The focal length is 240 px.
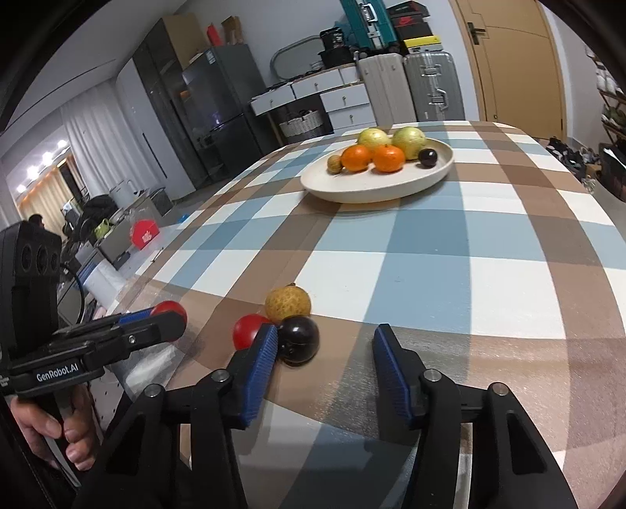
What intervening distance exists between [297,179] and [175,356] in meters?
0.320

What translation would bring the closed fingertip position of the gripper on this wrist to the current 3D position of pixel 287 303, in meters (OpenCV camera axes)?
(-0.023, -0.018, 0.012)

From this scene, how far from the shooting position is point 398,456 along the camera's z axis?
8.1 cm

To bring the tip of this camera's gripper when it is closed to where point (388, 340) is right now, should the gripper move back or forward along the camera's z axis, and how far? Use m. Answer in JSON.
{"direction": "back", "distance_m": 0.026}

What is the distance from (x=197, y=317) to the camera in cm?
19.9

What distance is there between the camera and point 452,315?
125 millimetres

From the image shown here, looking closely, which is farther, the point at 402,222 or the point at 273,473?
the point at 402,222

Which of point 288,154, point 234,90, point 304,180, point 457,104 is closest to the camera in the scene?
point 304,180

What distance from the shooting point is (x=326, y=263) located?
195 millimetres

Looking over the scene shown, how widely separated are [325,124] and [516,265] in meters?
2.073

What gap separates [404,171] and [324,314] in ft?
0.716

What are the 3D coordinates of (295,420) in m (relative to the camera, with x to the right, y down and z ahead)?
(-0.015, 0.079, 0.109)

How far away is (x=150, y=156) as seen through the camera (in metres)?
2.550

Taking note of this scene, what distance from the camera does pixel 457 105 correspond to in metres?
1.144

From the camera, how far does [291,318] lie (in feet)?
0.434

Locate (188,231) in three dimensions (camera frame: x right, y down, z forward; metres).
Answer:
(-0.249, -0.072, 0.387)

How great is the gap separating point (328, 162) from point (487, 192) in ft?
0.727

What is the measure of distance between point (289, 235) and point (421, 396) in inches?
8.20

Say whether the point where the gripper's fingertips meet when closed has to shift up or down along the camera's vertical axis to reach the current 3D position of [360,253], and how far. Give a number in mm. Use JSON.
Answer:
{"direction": "up", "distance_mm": 51}

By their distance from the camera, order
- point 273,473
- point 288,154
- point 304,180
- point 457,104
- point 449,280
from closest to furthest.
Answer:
point 273,473 → point 449,280 → point 304,180 → point 288,154 → point 457,104

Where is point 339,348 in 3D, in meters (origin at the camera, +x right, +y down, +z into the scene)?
(0.009, 0.045, 0.135)

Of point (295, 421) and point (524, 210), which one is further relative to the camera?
point (524, 210)

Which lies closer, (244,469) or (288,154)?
(244,469)

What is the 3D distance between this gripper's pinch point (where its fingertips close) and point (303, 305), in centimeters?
2.6

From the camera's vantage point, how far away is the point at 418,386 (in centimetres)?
7.2

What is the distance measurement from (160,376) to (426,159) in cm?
36.7

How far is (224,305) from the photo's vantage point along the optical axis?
0.198 metres
